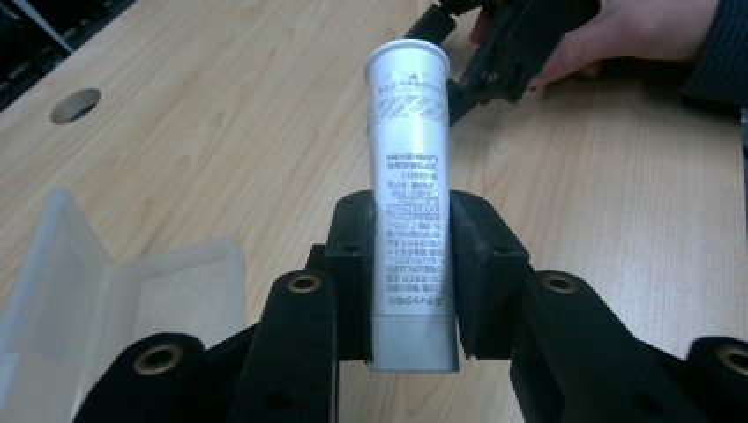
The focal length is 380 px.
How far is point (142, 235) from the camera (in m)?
0.26
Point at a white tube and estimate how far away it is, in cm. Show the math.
Position in the image: (410, 192)
Edges: (375, 206), (449, 204)
Size in pixels = √((449 - 375)² + (206 - 204)²) = 74 px
Actual size ≈ 1.9 cm
Depth = focal length × actual size / size in pixels = 380 × 1.9 / 74 = 9.8 cm
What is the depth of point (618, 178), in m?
0.21
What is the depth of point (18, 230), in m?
0.28
